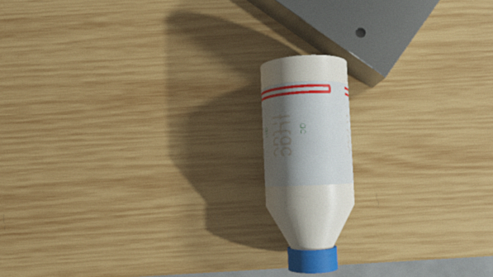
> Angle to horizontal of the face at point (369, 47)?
0°
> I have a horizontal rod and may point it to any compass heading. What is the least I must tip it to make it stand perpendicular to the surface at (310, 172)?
86°
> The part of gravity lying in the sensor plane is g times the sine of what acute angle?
4°
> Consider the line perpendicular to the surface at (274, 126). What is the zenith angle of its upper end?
50°
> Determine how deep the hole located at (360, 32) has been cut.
6 mm
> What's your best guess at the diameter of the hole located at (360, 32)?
6 mm
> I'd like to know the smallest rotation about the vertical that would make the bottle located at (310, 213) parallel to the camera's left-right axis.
88°
